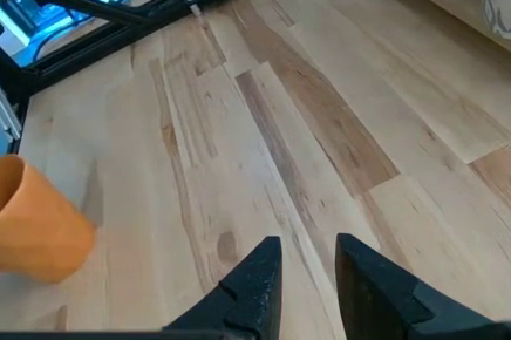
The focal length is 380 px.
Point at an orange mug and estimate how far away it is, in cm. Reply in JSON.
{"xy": [8, 222], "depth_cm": 28.7}
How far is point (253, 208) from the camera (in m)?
0.33
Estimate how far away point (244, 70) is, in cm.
46.0
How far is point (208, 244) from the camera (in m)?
0.33
